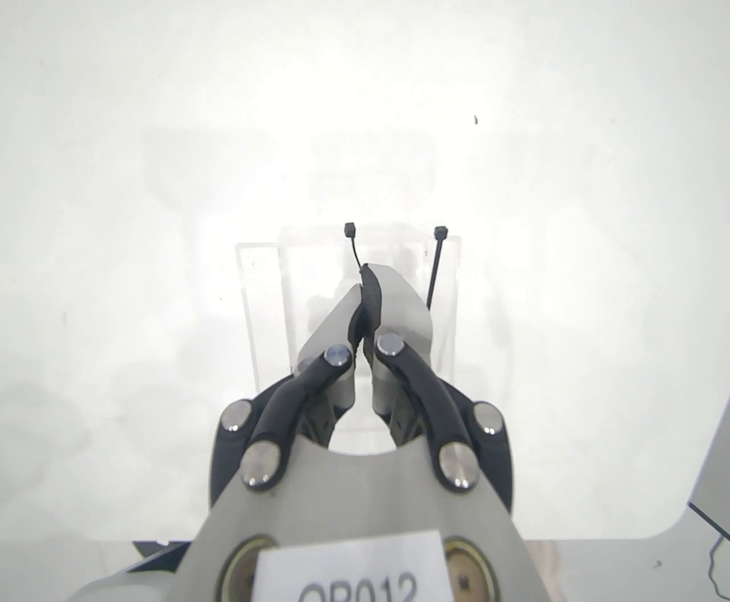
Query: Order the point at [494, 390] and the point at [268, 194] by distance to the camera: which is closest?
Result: the point at [268, 194]
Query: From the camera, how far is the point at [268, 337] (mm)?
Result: 156 millimeters
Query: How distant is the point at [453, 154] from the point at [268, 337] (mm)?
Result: 147 millimeters
